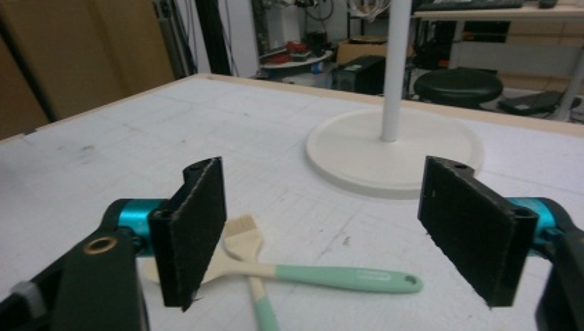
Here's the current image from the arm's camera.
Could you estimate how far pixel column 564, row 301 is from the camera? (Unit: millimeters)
59 mm from the camera.
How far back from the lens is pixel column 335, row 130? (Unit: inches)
Pixel column 335, row 130 sits about 16.0 in away.
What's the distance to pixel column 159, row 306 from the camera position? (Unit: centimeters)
Maybe 21.7 cm.
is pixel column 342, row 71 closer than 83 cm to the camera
No
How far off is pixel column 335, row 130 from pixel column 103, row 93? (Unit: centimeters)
Around 184.7 cm, point to point.
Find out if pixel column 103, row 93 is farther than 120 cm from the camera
Yes
